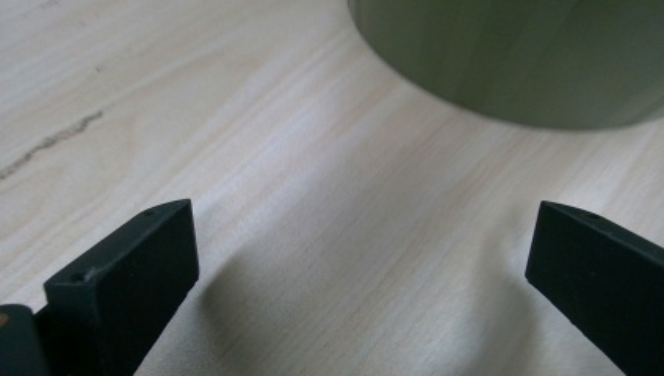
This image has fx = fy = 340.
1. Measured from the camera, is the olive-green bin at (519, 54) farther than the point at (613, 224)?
Yes
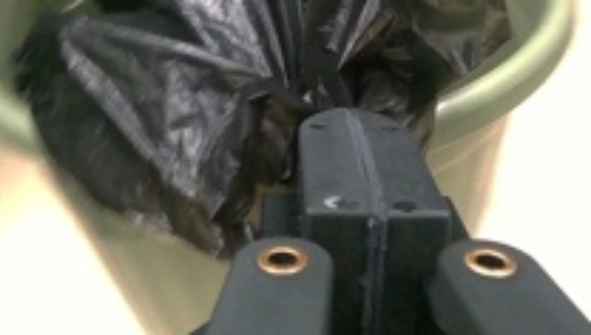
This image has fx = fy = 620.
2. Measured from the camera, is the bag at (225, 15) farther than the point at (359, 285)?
Yes
